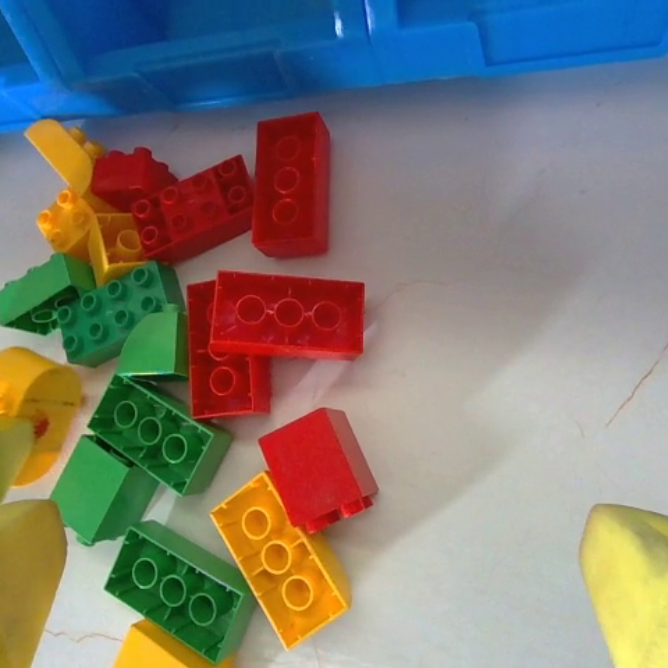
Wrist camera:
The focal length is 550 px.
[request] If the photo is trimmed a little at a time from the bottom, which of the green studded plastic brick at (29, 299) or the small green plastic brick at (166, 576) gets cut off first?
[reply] the small green plastic brick
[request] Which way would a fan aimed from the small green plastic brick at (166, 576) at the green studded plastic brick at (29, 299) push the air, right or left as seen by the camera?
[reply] left
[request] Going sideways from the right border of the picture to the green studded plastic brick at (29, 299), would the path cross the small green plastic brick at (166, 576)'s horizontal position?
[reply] yes
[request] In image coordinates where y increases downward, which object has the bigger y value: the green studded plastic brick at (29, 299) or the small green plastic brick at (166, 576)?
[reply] the small green plastic brick
